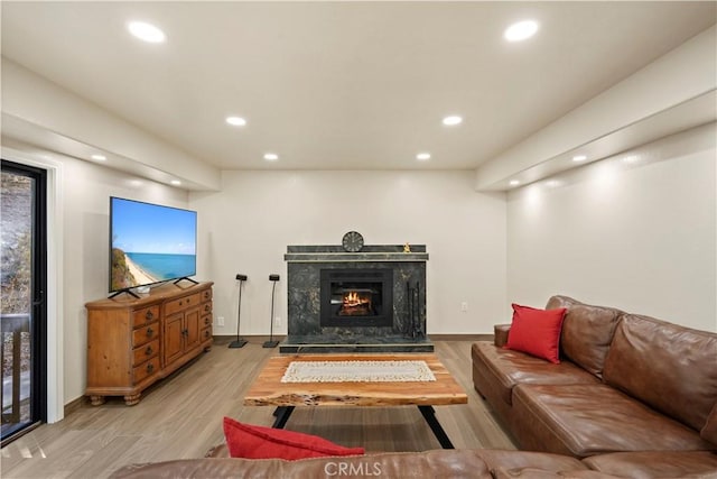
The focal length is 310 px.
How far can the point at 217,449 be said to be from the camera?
1.17 m

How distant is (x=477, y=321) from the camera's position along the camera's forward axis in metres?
4.56

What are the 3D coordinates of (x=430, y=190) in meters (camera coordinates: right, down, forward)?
(1.08, -0.74, 4.57)

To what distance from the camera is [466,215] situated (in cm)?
457

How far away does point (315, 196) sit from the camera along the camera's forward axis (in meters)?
4.54

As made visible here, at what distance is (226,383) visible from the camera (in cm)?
319

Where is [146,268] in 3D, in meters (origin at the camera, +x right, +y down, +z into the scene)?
(-2.21, 0.30, 3.18)

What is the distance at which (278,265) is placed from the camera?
178 inches

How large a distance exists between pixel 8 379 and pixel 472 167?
5263 mm

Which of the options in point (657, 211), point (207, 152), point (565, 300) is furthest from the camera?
point (207, 152)

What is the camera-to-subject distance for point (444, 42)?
1.60 metres

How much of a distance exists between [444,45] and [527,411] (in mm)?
2182

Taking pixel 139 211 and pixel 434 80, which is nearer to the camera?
pixel 434 80

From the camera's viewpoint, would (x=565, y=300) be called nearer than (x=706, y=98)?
No

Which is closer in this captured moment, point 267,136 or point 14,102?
point 14,102

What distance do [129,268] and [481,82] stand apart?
3448mm

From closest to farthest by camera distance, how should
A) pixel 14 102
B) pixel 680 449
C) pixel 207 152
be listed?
pixel 680 449, pixel 14 102, pixel 207 152

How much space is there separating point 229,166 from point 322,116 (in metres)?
2.35

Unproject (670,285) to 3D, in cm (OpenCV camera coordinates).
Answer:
(227, 33, 222)

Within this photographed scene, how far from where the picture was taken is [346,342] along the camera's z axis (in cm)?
403

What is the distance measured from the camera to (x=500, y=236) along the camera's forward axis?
15.0 feet

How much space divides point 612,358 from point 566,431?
0.82 metres

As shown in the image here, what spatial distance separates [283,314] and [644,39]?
14.6 ft
